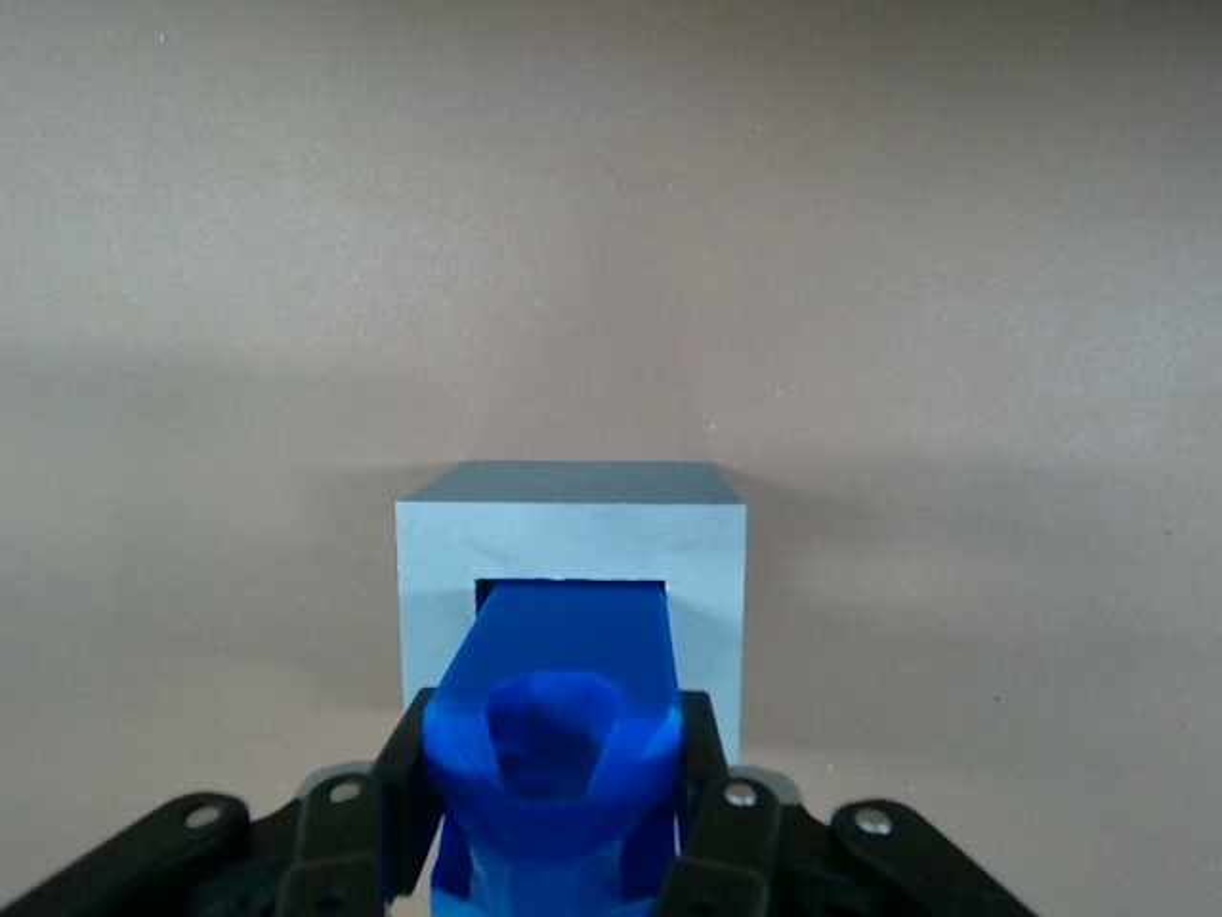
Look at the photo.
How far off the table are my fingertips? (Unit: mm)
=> Around 113 millimetres
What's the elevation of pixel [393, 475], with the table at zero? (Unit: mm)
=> Around 0 millimetres
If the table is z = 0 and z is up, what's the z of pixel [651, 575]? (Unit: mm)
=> Around 80 millimetres
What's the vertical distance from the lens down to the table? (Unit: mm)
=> Around 260 millimetres
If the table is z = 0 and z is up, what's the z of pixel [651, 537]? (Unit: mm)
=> Around 80 millimetres
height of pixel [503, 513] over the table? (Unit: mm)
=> Around 80 millimetres
